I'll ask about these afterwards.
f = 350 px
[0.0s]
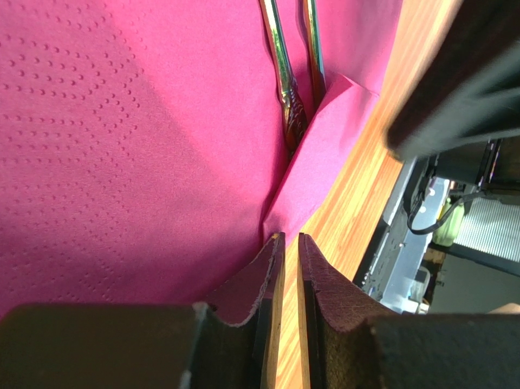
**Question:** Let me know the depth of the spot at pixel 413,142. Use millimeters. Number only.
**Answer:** 146

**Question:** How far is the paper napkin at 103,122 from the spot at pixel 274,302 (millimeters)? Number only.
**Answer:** 54

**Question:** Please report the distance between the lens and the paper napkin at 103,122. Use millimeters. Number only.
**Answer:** 74

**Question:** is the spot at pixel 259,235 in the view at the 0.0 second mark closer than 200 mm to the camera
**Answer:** Yes

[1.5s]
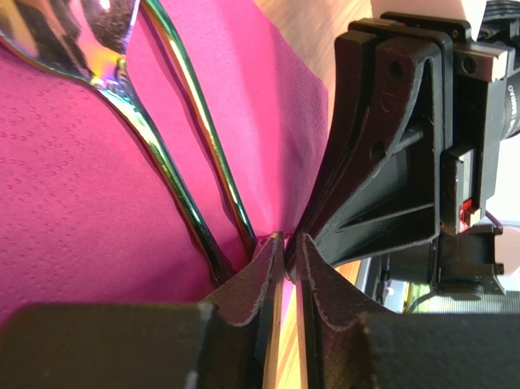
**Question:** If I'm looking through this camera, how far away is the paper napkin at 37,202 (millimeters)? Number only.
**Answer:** 74

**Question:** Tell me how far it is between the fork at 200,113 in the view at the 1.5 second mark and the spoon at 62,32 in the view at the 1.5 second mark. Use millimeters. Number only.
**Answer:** 47

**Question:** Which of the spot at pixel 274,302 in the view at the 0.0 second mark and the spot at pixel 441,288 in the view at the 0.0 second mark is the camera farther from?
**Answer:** spot at pixel 441,288 in the view at the 0.0 second mark

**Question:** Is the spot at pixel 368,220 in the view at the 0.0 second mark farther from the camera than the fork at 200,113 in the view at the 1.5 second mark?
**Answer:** Yes

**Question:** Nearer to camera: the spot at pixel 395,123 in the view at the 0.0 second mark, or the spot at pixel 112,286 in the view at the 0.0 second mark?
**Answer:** spot at pixel 112,286 in the view at the 0.0 second mark

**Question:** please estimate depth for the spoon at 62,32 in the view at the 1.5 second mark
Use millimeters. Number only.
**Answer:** 70

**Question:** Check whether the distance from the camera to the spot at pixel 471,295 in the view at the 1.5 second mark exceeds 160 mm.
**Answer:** Yes

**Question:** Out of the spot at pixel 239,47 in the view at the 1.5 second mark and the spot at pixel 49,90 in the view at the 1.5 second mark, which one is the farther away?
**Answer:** spot at pixel 239,47 in the view at the 1.5 second mark

